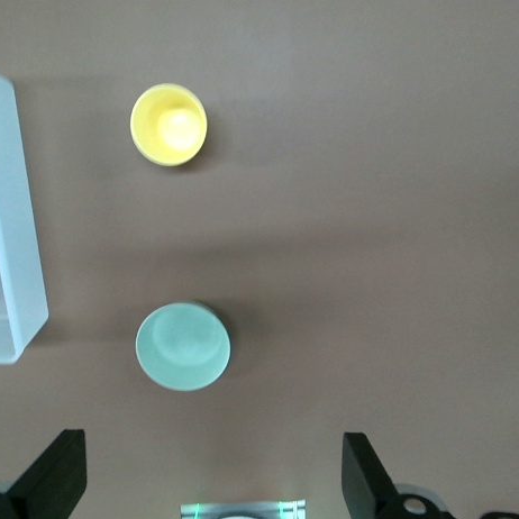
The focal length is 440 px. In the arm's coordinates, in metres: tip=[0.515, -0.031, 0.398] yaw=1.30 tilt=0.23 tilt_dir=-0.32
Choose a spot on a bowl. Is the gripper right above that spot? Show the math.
Bowl: at (169, 123)
Where the gripper would land: (238, 223)
Error right in the picture: about -0.081 m
Error up in the picture: about 0.123 m
Picture right, in the arm's axes = (cos(yaw), sin(yaw)) = (cos(1.30), sin(1.30)) = (0.267, 0.964)
Picture up, in the arm's axes = (-sin(yaw), cos(yaw)) = (-0.964, 0.267)
Move = error right * picture right + error up * picture up = -0.081 * (0.267, 0.964) + 0.123 * (-0.964, 0.267) = (-0.140, -0.045) m
Goal = tip + move = (0.515, -0.031) + (-0.140, -0.045) = (0.375, -0.076) m
Distance to move = sqrt((-0.140)^2 + (-0.045)^2) = 0.147 m
Lined up (within 0.02 m)? 0.147 >= 0.02, so no
